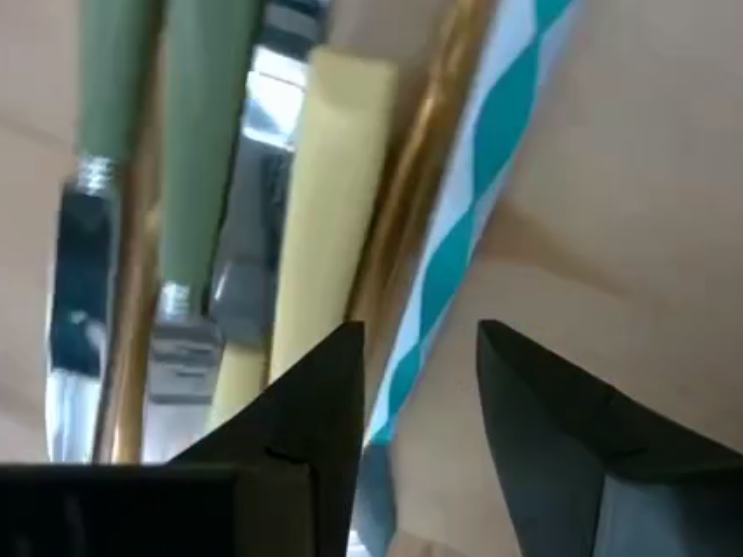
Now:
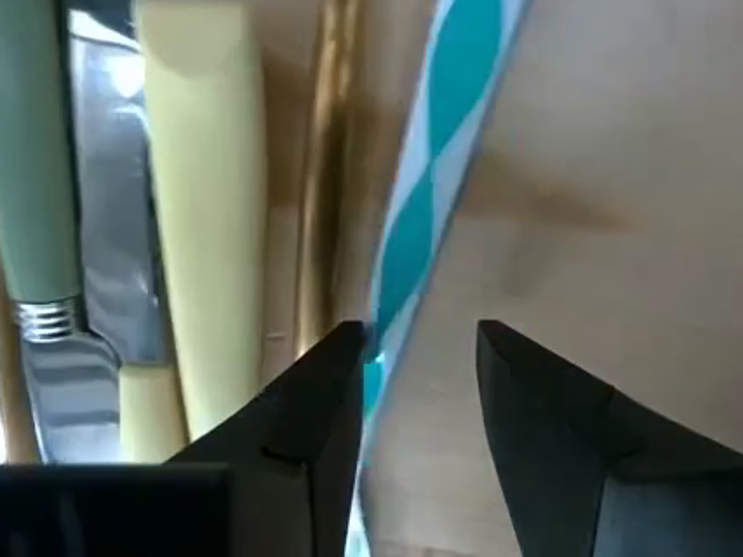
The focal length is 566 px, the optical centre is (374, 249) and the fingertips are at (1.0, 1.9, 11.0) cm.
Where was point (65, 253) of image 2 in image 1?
[205, 249]
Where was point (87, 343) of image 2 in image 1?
[201, 329]
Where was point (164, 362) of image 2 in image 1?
[261, 348]
